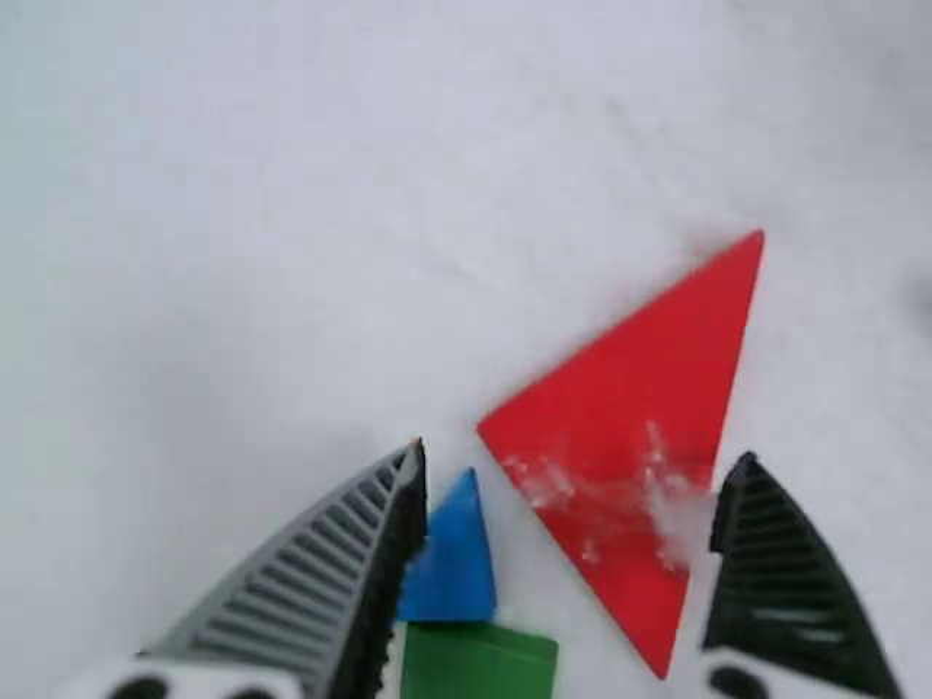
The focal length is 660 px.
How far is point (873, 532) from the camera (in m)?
0.152
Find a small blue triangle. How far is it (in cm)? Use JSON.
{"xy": [449, 559], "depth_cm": 16.1}
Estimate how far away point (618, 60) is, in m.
0.141
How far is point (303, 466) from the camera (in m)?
0.174
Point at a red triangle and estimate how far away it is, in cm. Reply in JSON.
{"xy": [641, 423], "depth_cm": 15.4}
